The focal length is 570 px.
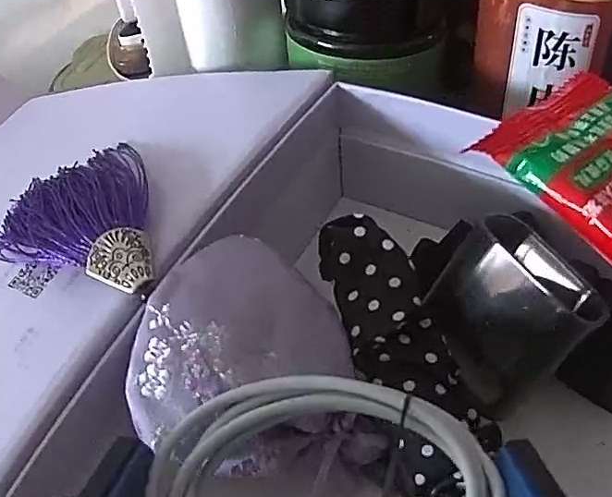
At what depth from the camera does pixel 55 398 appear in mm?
123

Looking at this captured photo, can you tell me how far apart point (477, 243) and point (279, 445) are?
7.6cm

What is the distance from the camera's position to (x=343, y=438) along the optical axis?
0.147 meters

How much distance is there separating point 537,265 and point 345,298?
0.179 feet

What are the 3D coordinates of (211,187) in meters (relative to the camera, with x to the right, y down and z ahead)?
(-0.027, -0.018, 0.163)

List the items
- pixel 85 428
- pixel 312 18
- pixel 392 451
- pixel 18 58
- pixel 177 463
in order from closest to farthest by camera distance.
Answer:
pixel 177 463 < pixel 85 428 < pixel 392 451 < pixel 312 18 < pixel 18 58

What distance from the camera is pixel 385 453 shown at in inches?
6.00

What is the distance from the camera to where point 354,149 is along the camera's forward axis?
0.704ft

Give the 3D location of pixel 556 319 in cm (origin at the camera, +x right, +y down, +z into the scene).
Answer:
(6.5, 1.8, 13.7)

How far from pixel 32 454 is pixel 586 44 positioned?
0.752ft

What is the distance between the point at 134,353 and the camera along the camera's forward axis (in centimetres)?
13.0

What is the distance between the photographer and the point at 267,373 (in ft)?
0.432

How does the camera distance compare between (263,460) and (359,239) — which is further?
(359,239)

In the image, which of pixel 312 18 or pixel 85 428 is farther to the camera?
pixel 312 18

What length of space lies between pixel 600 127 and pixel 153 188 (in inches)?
5.05

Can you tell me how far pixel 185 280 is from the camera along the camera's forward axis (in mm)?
138

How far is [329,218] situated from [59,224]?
0.353 feet

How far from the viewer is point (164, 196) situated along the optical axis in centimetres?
16.7

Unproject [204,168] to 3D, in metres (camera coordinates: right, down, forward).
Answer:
(-0.031, -0.025, 0.172)

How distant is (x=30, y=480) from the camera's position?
0.378 ft

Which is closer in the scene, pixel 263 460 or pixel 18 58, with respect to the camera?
pixel 263 460

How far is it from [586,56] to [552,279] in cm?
11.4

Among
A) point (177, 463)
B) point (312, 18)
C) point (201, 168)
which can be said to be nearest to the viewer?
point (177, 463)
